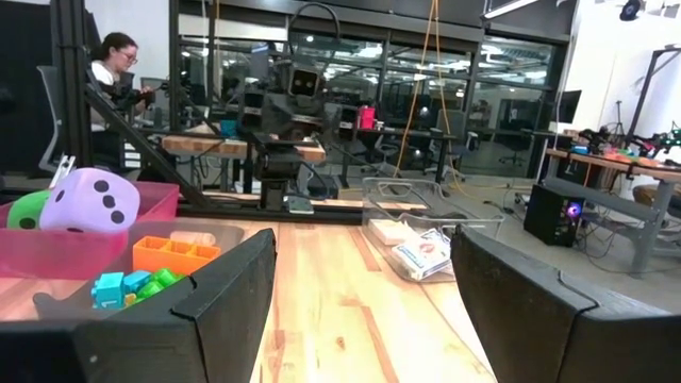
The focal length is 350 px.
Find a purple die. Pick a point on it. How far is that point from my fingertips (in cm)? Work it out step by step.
Where the fingertips would meet: pixel (372, 249), depth ≈ 10.9 cm
Purple die: pixel (93, 201), depth ≈ 42.2 cm
Forward = object depth - fingertip depth = 42.2 - 10.9 = 31.3 cm
Right of the fingertips ≈ -31.0 cm
Down from the fingertips ≈ -0.4 cm
Straight-line distance = sqrt(forward^2 + right^2 + down^2) = sqrt(31.3^2 + (-31.0)^2 + (-0.4)^2) = 44.1 cm
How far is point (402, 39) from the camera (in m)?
4.363
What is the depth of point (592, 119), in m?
3.817
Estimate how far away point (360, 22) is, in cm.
426.9
